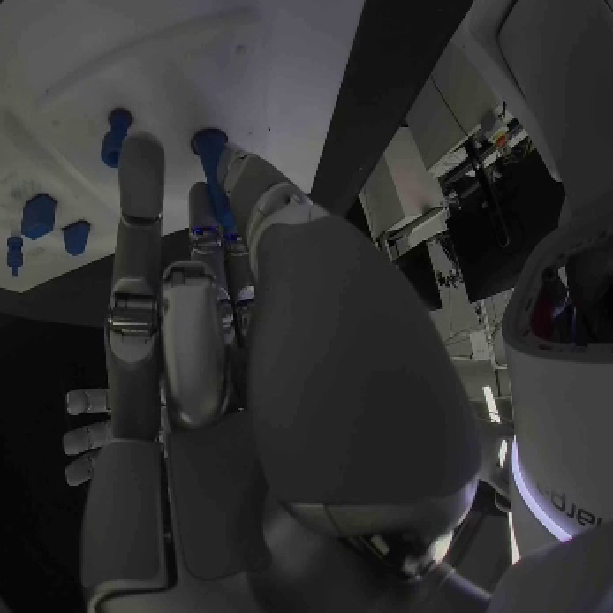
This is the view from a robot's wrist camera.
The estimated depth of the point at (257,41) from the camera is three inches.
In this image, the depth of the point at (218,92) is roughly three inches.
The distance separating the point at (257,41) and the point at (112,218) is roughly six inches.
As far as I can tell, the point at (424,119) is thirty-four inches from the camera.
From the camera's viewpoint, the closer of the point at (112,218) and the point at (288,101) is the point at (288,101).
